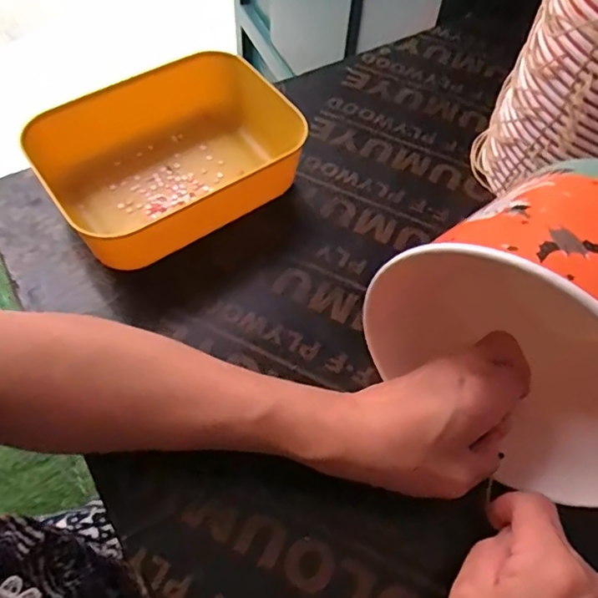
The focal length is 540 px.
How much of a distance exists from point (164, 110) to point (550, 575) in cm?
42.2

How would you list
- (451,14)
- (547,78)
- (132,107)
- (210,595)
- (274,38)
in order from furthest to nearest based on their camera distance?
1. (274,38)
2. (451,14)
3. (132,107)
4. (547,78)
5. (210,595)

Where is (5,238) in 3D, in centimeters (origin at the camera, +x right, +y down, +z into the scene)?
(-22.8, -4.7, 41.5)

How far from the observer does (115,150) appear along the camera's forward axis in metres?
0.447

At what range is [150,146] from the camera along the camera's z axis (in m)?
0.464

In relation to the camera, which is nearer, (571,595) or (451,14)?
(571,595)

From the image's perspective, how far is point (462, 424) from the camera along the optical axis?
11.13 inches

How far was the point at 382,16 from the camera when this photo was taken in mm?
776

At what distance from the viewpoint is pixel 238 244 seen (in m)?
0.416

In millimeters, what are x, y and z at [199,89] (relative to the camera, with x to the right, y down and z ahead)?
(-86, -180, 461)

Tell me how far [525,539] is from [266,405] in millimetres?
142

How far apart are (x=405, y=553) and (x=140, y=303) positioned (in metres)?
0.243

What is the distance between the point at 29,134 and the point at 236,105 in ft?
0.584

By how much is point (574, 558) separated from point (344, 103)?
0.418m

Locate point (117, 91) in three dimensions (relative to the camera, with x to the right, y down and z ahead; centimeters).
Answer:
(-14.5, -16.6, 42.8)

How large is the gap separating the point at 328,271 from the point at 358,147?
145 millimetres

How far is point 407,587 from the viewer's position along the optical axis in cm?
30.0

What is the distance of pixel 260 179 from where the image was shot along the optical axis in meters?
0.395

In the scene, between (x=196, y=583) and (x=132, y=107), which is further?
(x=132, y=107)

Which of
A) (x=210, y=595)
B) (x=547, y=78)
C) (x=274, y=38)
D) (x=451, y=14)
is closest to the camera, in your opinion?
(x=210, y=595)

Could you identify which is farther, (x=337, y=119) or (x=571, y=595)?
(x=337, y=119)

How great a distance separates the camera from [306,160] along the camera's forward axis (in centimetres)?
46.8

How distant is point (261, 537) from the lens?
309 mm
